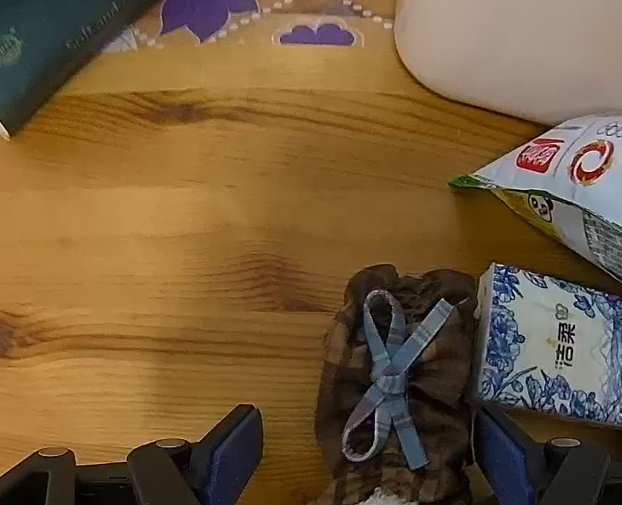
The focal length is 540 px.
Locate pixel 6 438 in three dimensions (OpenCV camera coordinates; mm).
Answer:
(-109, 63, 161)

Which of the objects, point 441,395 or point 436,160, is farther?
point 436,160

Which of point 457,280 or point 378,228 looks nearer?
point 457,280

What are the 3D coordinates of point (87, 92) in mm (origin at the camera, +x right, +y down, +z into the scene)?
(-101, -72, 220)

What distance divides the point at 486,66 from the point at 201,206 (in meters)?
0.116

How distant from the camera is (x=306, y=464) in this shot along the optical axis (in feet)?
0.526

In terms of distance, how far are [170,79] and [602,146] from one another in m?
0.174

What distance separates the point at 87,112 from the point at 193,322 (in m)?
0.108

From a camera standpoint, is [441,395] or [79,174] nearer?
[441,395]

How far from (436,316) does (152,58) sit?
17.3cm

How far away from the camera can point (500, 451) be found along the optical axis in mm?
108

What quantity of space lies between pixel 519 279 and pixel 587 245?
0.026 meters

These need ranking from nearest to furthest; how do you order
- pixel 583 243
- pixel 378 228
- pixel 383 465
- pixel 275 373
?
pixel 383 465, pixel 583 243, pixel 275 373, pixel 378 228

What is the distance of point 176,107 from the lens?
216mm

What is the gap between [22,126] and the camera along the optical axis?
0.213 metres

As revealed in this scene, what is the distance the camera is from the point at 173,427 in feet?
0.542

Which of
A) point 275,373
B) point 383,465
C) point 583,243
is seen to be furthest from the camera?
point 275,373

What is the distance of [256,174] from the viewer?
0.203 metres

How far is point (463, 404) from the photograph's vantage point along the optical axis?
13.8cm

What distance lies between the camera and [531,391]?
0.149 m

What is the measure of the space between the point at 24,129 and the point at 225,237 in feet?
0.368

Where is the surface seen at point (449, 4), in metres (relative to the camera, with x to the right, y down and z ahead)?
(0.044, -0.082, 0.161)

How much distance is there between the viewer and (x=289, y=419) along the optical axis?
0.167 metres
